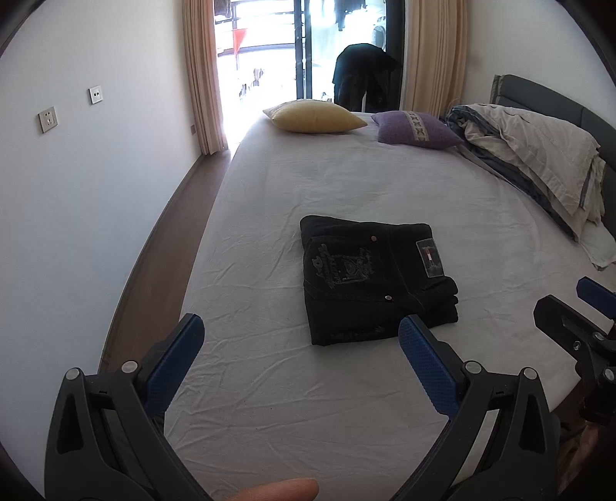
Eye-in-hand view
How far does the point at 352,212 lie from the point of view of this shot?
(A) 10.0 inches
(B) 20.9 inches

B

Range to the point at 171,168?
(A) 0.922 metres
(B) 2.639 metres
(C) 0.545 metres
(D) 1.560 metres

D

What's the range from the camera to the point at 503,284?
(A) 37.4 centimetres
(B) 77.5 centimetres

A

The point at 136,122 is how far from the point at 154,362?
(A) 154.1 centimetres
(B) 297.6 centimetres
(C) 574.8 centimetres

A

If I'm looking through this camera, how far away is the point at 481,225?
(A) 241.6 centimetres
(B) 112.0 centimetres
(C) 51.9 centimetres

C

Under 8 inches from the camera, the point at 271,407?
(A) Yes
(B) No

B

